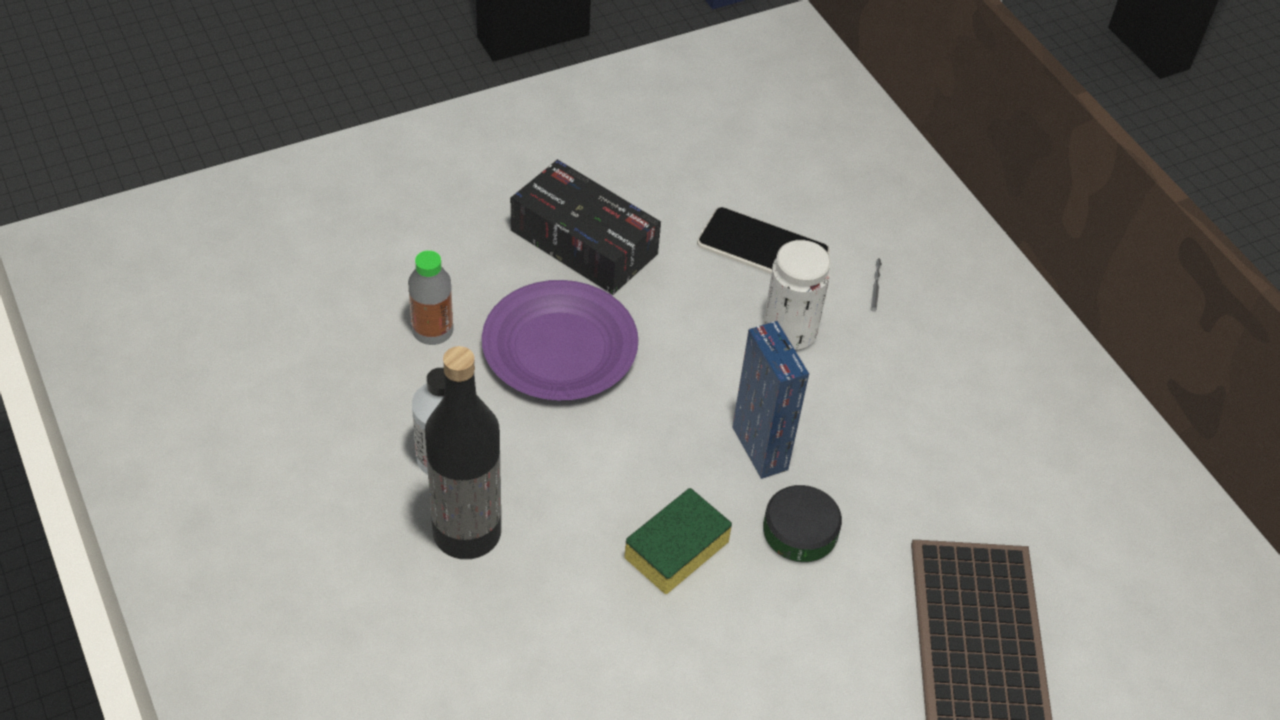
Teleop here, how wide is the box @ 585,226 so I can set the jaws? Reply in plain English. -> Just about 0.4 feet.
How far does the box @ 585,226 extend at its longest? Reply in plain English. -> 0.6 feet, roughly.
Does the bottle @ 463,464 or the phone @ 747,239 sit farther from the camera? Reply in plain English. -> The phone is further away.
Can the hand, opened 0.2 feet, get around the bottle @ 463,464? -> no
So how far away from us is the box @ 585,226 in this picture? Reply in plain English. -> It's roughly 6.6 feet from the lens.
